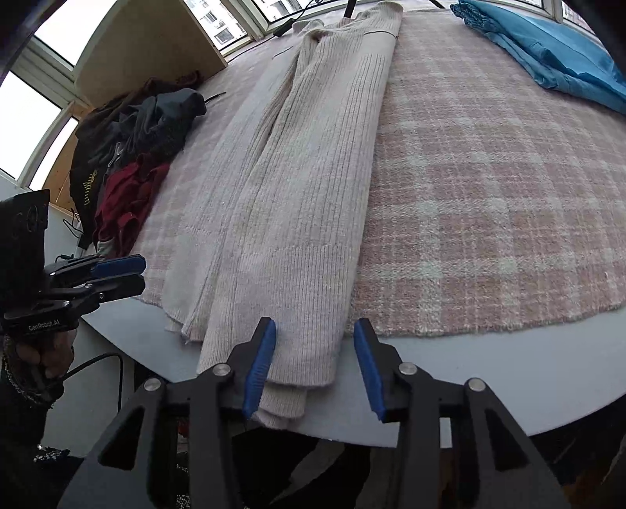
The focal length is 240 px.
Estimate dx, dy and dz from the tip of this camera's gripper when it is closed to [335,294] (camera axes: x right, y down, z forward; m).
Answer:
(0.010, -0.019, 0.001)

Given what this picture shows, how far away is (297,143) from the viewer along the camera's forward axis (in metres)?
0.172

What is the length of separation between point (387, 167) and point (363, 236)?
0.057 meters

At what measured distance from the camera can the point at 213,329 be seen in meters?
0.148

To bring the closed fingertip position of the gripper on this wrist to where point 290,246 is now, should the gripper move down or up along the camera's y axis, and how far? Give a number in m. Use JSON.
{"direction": "up", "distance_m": 0.046}

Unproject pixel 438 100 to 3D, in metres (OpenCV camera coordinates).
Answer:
(0.113, -0.146, 0.161)

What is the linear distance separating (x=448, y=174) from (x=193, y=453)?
0.192 metres

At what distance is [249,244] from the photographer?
157mm

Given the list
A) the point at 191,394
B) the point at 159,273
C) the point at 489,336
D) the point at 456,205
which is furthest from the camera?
the point at 159,273

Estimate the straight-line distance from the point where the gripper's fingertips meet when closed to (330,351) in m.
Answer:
0.015

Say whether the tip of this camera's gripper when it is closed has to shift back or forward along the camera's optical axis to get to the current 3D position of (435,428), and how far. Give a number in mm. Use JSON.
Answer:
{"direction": "back", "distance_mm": 81}

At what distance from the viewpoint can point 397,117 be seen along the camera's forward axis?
17.2cm

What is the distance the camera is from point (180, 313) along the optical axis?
0.179 metres

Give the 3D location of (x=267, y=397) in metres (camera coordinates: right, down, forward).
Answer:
(-0.028, 0.080, 0.127)

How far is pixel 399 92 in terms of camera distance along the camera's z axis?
0.180m

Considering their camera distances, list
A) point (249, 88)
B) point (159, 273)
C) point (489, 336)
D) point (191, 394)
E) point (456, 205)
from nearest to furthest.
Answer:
point (191, 394)
point (489, 336)
point (456, 205)
point (159, 273)
point (249, 88)

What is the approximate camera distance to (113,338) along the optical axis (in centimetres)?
24.8

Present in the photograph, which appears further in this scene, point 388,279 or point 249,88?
point 249,88

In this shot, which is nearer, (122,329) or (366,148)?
(366,148)

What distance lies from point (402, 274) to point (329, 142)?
10.2cm

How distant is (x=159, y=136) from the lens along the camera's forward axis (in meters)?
0.285

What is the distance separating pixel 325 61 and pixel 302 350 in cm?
26.5

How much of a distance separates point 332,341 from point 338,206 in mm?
77

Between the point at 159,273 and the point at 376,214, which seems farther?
the point at 159,273

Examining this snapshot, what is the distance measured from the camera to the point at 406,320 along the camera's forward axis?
127 millimetres

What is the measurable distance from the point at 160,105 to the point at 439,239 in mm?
434

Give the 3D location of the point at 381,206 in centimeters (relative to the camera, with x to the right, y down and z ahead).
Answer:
(4.5, -3.7, 15.4)
